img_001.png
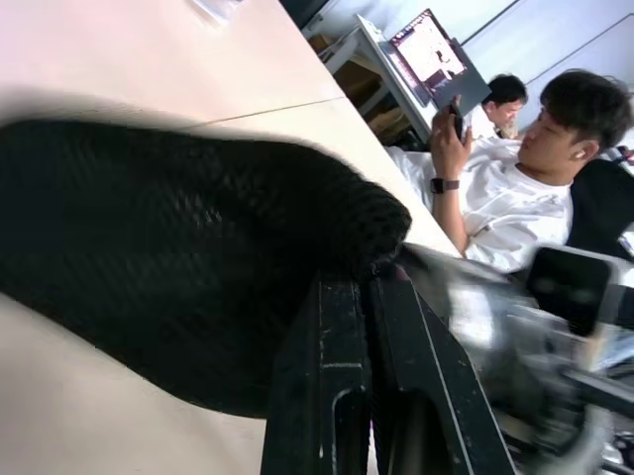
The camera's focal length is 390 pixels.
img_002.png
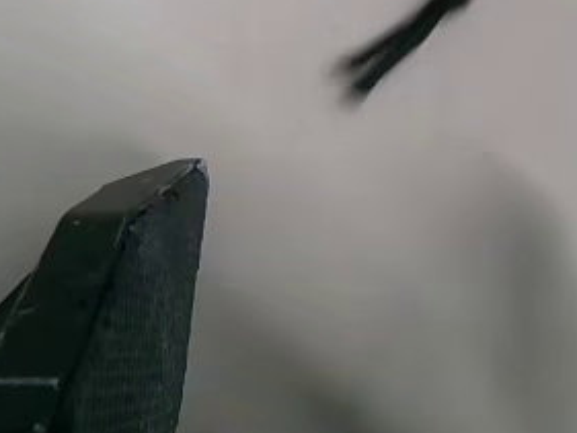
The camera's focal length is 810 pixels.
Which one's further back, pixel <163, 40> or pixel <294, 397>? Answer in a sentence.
Pixel <163, 40> is farther.
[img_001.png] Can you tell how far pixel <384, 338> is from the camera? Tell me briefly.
6.6 cm from the camera.
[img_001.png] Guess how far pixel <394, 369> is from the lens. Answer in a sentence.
It's roughly 6.1 cm from the lens.
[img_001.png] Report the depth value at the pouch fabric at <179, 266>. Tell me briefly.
Estimated at 10.8 cm.
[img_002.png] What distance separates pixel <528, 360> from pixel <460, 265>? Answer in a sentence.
I get 1.6 cm.
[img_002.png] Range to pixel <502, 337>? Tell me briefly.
11.2 cm from the camera.
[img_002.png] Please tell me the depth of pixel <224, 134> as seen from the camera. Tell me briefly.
12.1 cm or so.
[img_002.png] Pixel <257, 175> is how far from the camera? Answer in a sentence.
It's about 11.9 cm away.
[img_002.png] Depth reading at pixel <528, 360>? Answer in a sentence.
The camera is 11.1 cm from pixel <528, 360>.
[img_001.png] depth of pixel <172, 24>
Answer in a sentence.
It's 38.1 cm away.
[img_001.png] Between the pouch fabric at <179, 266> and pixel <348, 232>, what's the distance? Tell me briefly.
Estimated: 5.2 cm.
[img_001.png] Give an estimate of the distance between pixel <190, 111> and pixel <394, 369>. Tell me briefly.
roughly 32.0 cm
